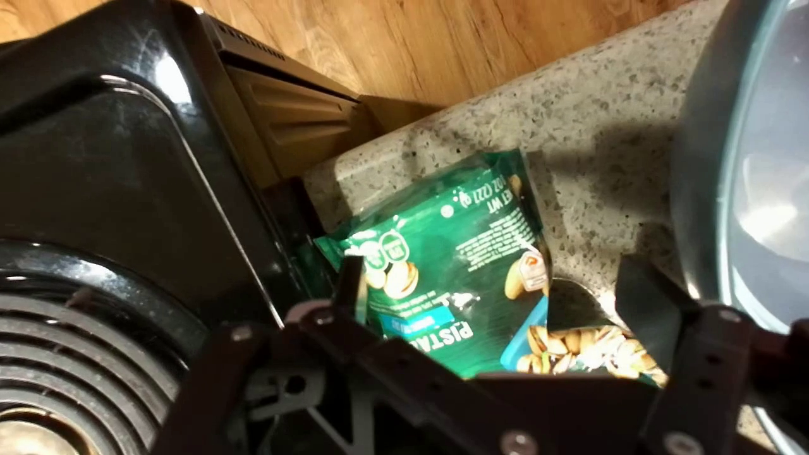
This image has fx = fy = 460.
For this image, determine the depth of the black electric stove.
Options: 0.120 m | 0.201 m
0.201 m
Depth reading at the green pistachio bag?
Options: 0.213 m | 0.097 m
0.213 m
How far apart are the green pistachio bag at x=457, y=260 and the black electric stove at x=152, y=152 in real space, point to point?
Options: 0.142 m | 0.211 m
0.142 m
